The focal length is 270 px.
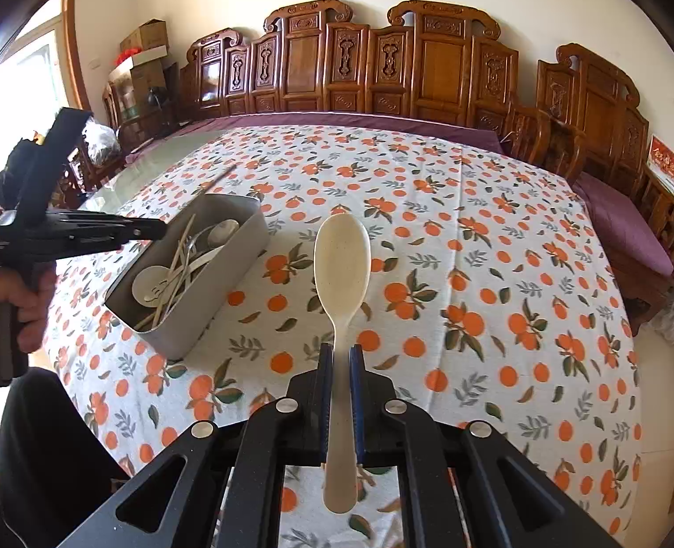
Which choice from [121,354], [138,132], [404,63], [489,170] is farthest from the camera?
[138,132]

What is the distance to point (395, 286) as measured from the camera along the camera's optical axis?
280 mm

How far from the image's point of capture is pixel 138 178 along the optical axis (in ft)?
1.986

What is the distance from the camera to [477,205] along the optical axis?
0.379 metres

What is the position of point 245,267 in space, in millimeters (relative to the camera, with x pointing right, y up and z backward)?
(-105, 8, -300)

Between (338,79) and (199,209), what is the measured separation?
1.183 metres

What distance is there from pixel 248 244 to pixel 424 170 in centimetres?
34.7

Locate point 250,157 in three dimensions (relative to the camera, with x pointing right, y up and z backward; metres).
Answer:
(-0.194, 0.263, -0.552)

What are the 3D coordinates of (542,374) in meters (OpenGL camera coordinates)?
(0.199, -0.094, -0.194)

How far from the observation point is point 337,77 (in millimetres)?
1104

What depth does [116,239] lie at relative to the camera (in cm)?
14.3

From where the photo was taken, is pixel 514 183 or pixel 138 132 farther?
pixel 138 132

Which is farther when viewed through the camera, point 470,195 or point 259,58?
point 259,58

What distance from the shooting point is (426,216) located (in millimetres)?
360

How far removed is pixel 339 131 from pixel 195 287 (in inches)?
22.28

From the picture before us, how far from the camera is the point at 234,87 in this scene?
131.1 cm

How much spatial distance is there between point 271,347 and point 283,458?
0.185 metres

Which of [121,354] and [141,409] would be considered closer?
[141,409]

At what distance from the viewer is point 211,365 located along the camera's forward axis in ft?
0.747

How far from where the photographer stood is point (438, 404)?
193 mm

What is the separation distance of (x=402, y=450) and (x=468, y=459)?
0.020 meters

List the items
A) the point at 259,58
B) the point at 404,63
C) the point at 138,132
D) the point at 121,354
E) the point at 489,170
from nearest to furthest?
the point at 121,354
the point at 489,170
the point at 404,63
the point at 259,58
the point at 138,132

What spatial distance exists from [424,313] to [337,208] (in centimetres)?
20.1
